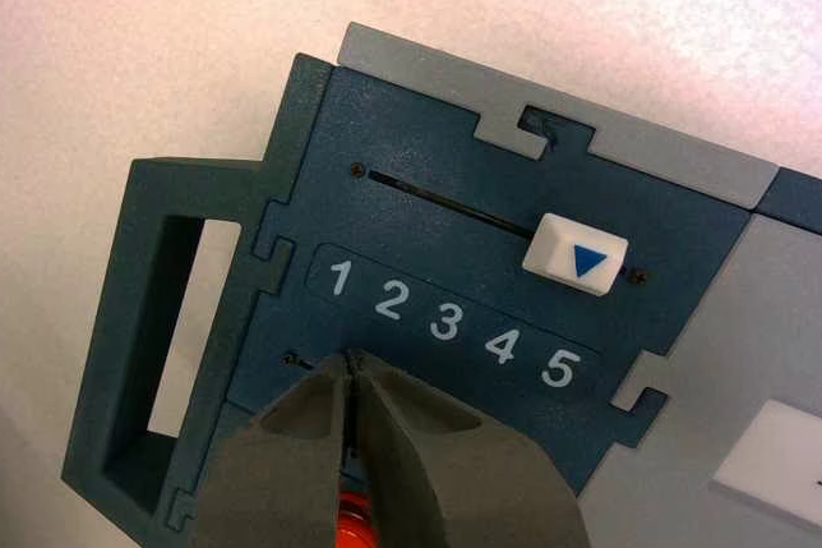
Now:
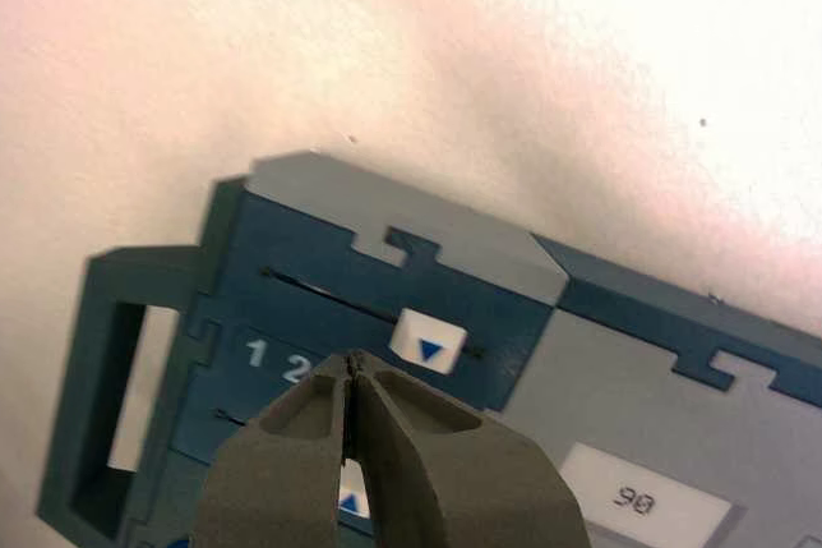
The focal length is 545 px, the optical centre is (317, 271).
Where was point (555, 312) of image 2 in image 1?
[752, 218]
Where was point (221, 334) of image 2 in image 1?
[296, 253]
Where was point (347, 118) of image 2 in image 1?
[435, 25]
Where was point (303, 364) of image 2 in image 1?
[401, 292]
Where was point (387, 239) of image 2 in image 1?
[522, 122]
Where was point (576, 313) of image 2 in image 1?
[781, 219]
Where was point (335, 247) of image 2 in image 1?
[451, 134]
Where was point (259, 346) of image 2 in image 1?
[345, 269]
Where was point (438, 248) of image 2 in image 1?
[593, 132]
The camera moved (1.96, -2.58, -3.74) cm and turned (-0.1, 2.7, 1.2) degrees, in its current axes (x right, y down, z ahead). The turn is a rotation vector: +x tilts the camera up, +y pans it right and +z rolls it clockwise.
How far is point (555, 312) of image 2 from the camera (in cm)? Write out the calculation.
In image 1: (752, 218)
Lens distortion: small
With the camera's turn undone = (752, 218) rotated by (0.1, -2.7, -1.2) degrees = (710, 210)
Disparity in x = 710 - 555 = 155 px
Pixels from centre = 710 - 317 = 393 px
Depth = (focal length · move right - pixels from centre · move ahead) / disparity = (545 · 1.96 - 393 · (-3.74)) / 155 = (1068.2 - (-1469.82)) / 155 = 2538.02 / 155 = 16.4 cm
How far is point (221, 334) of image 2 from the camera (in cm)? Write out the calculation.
In image 1: (296, 253)
Lens distortion: small
With the camera's turn undone = (296, 253) rotated by (0.1, -2.7, -1.2) degrees = (270, 253)
Disparity in y = 253 - 334 = -81 px
Pixels from centre = 253 - 271 = -18 px
Depth = (focal length · move down - pixels from centre · move ahead) / disparity = (545 · (-2.58) - (-18) · (-3.74)) / (-81) = (-1406.1 - 67.32) / (-81) = -1473.42 / (-81) = 18.2 cm
